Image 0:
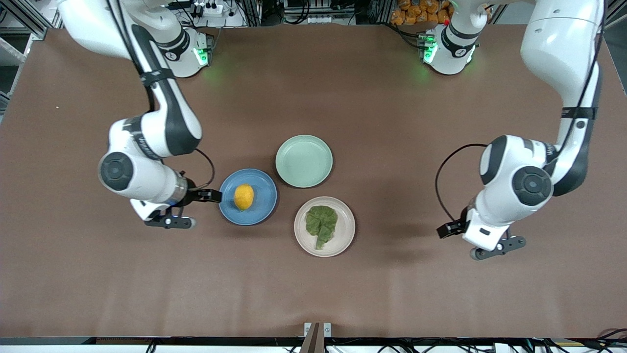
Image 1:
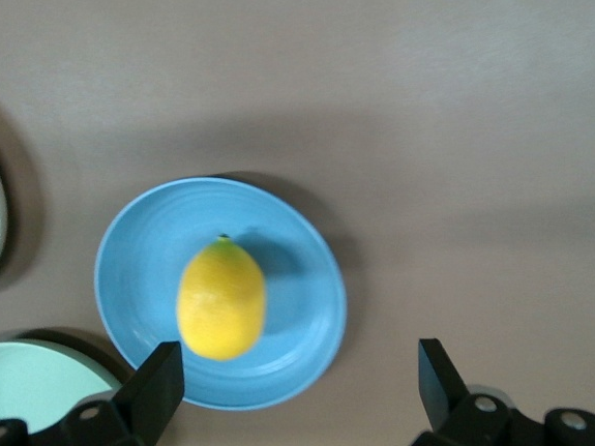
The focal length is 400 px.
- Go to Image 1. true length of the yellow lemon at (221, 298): 88mm
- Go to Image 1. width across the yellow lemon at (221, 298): 61mm
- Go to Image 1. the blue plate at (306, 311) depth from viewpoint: 322mm
